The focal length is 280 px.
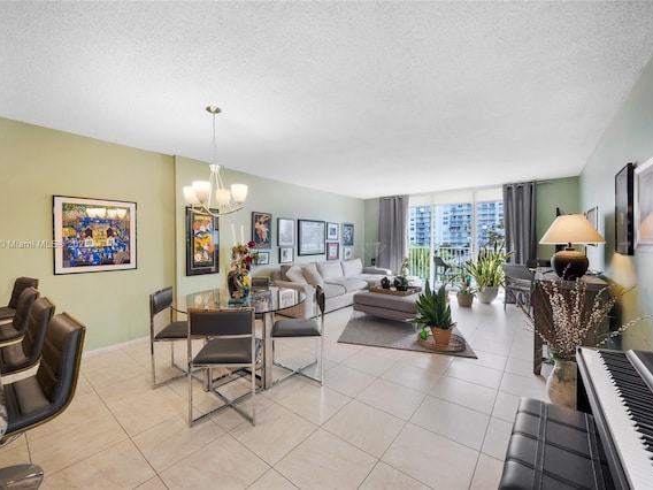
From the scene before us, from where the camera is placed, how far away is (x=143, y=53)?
1704 mm

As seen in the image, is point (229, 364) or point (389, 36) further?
point (229, 364)

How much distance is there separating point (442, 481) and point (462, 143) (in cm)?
327

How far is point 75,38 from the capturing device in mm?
1560

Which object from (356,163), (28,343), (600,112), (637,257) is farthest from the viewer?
(356,163)

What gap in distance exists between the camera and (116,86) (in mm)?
2042

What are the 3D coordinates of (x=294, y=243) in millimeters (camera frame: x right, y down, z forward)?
(-658, -38, 5697)

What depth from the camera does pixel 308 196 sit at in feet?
19.9

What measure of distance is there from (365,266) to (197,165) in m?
5.25

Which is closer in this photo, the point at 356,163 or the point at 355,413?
the point at 355,413

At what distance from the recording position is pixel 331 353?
325 cm

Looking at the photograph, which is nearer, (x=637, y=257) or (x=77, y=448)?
(x=77, y=448)

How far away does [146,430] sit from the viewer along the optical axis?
1.90 meters

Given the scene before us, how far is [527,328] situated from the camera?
424 cm

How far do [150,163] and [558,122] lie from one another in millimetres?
4554

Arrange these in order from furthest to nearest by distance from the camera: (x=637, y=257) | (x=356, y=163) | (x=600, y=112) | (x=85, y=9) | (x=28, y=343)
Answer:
(x=356, y=163)
(x=600, y=112)
(x=637, y=257)
(x=28, y=343)
(x=85, y=9)

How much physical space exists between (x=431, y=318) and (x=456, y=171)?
268cm

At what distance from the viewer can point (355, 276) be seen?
655 cm

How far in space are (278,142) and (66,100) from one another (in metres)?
1.91

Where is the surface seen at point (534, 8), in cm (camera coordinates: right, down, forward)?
(104, -120, 150)

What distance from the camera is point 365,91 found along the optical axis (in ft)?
7.35

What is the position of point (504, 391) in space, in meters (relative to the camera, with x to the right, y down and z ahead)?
(1.52, 1.26, 2.54)

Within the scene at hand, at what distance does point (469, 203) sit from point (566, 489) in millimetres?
6498
